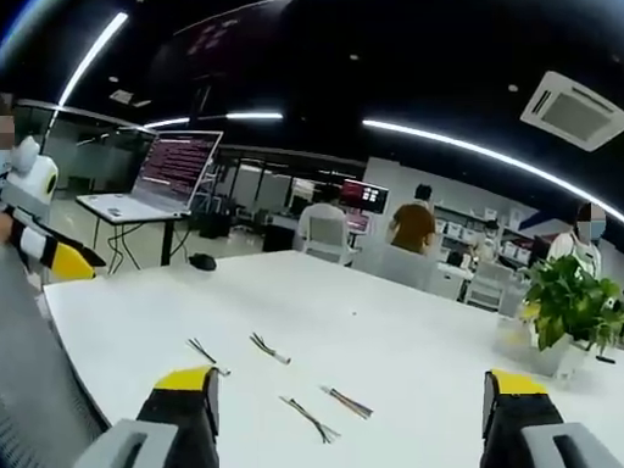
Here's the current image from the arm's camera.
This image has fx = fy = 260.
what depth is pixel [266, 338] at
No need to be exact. 43 centimeters.
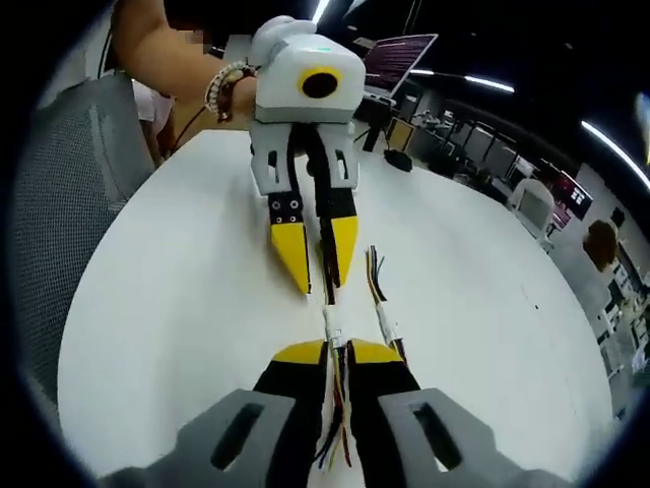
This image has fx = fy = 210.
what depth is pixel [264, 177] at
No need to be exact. 14 centimeters.
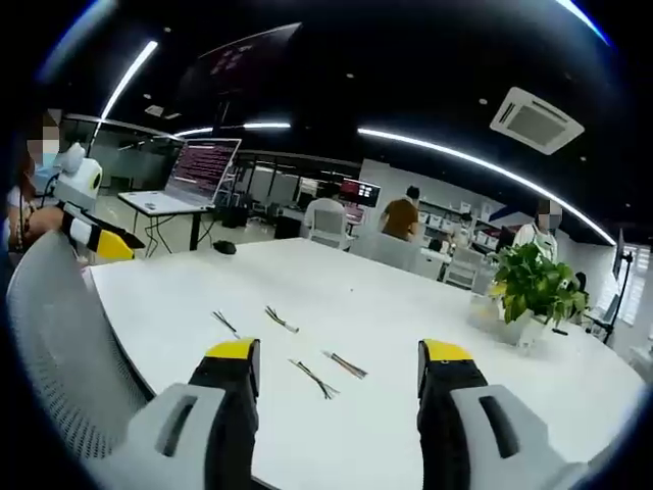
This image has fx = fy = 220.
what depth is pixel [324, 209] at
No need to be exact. 270 centimeters.
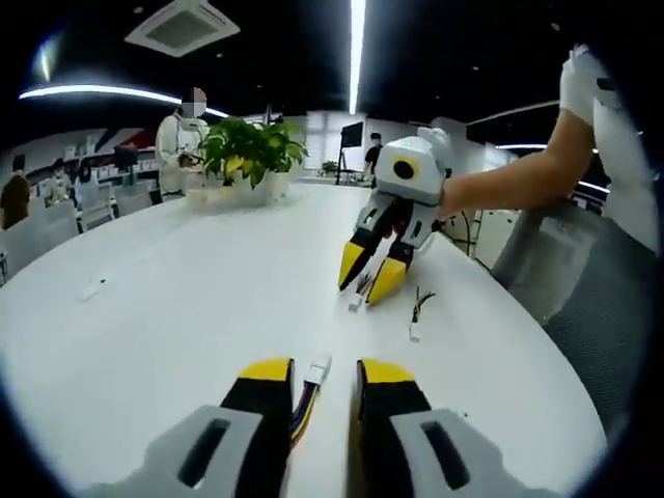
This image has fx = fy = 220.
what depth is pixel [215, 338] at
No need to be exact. 15 centimeters.
